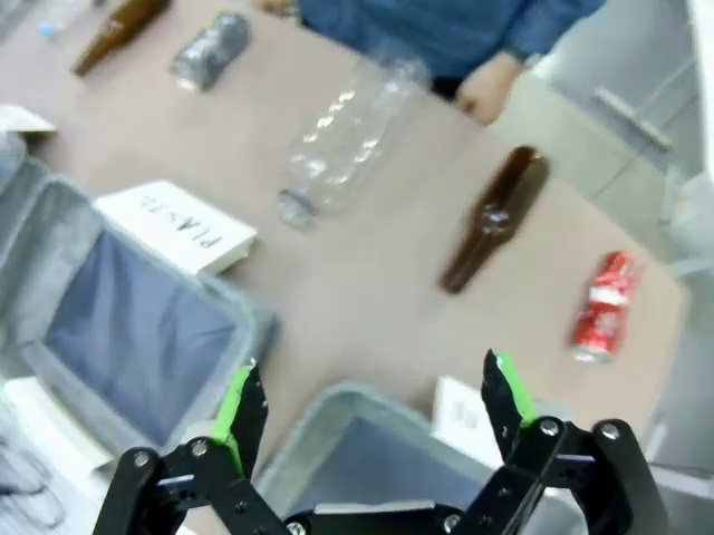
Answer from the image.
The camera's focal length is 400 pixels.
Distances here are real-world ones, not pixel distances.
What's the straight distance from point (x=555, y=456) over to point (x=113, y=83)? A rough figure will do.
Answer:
0.63 m
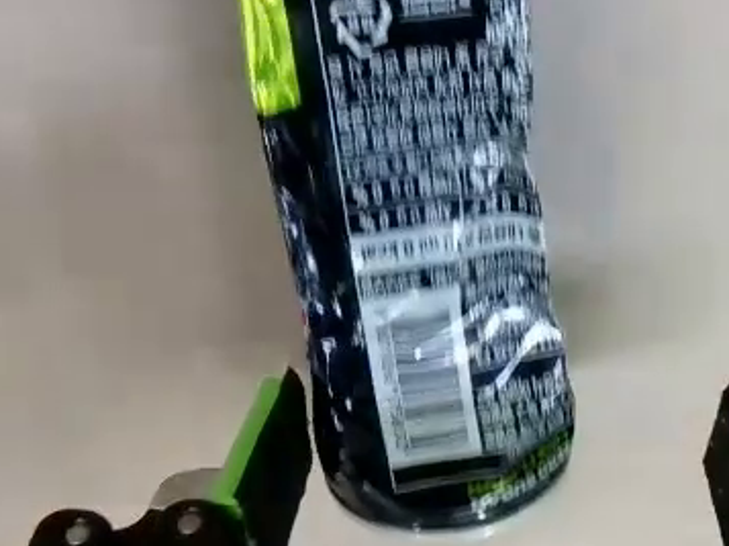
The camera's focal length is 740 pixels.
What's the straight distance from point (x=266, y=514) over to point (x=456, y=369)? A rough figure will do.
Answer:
0.04 m
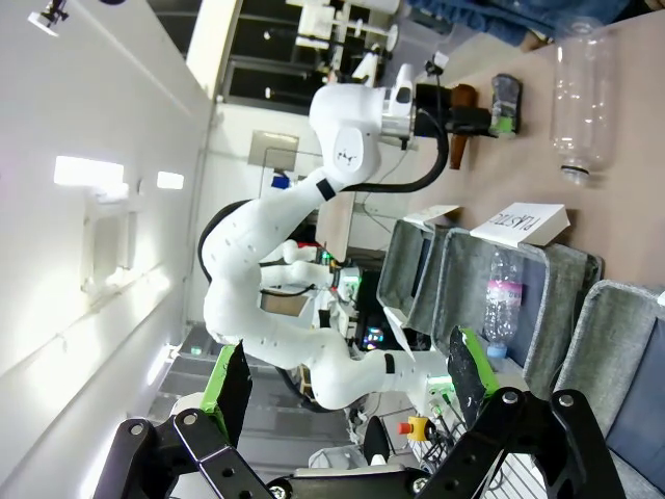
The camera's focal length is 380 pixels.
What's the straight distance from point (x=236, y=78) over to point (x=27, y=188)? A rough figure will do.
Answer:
4.78 m
